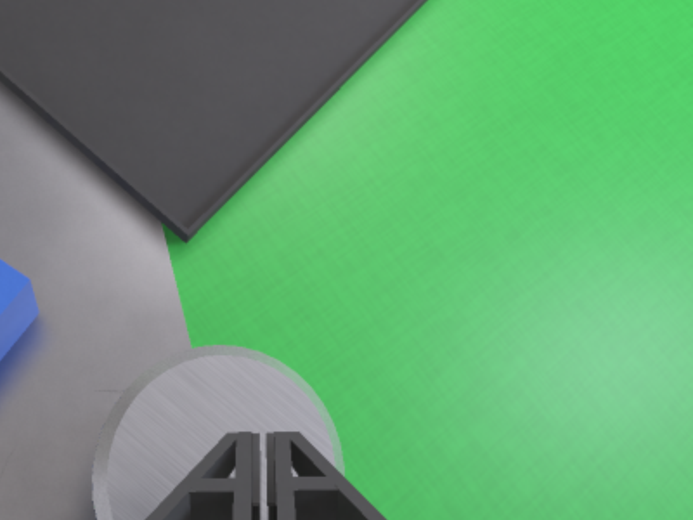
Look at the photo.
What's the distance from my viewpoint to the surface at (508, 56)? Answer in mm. Estimated at 446 millimeters.
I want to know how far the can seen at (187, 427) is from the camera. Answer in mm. About 206 millimeters.
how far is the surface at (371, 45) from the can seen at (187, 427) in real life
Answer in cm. Around 27.6 centimeters.
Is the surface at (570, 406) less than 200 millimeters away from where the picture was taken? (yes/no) no
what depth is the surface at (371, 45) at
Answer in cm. Maybe 41.2 centimeters.
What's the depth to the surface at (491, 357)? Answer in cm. Somewhere near 37.1 centimeters.
